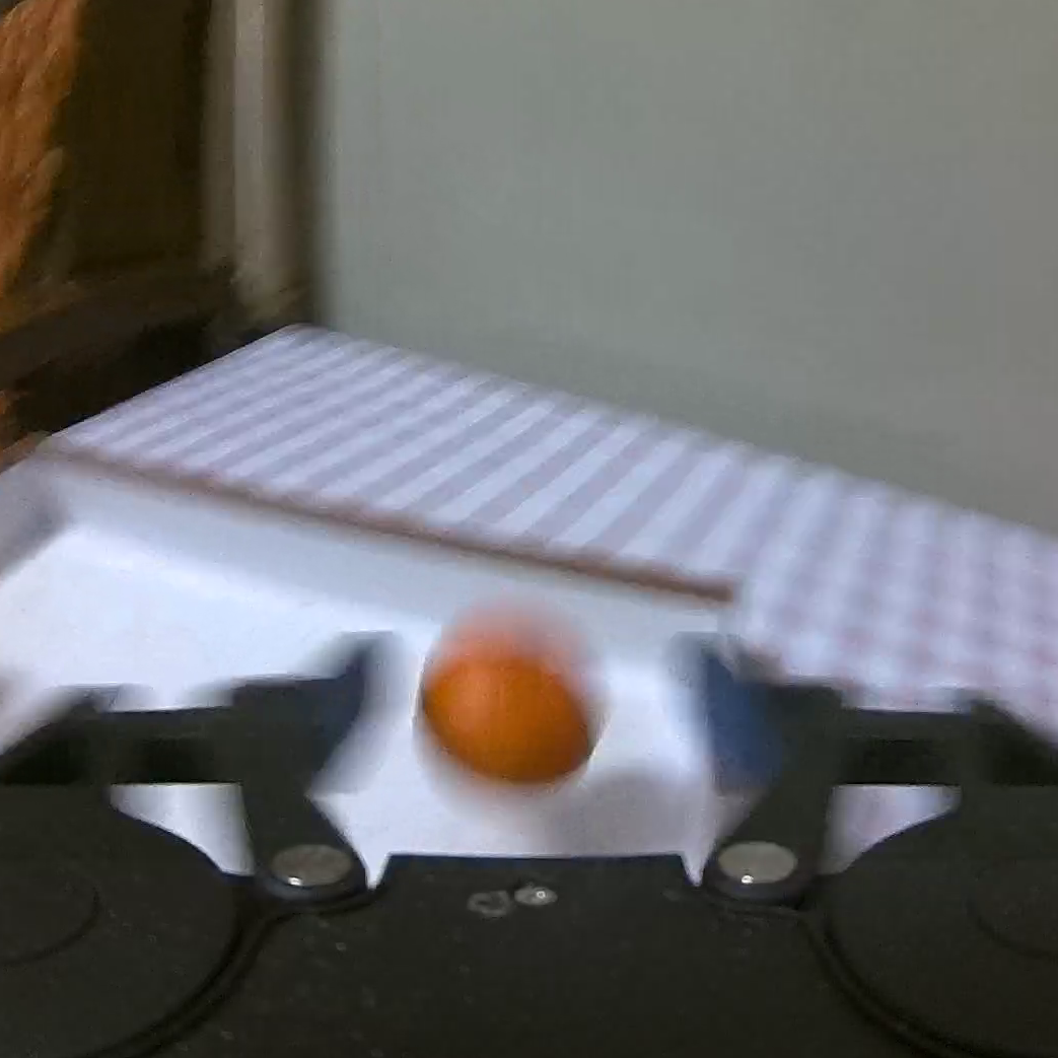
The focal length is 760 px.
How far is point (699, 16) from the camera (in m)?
0.404
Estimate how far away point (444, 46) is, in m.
0.502
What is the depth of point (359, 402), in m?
0.489
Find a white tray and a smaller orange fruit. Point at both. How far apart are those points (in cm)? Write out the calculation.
White tray: pixel (39, 584), depth ≈ 28.5 cm
Smaller orange fruit: pixel (501, 699), depth ≈ 12.5 cm
Offset in the image plane ≈ 22.1 cm
Depth offset = 28.5 - 12.5 = 16.0 cm
Distance = √(offset in the image plane² + depth offset²) = √(22.1² + 16.0²) = 27.3 cm
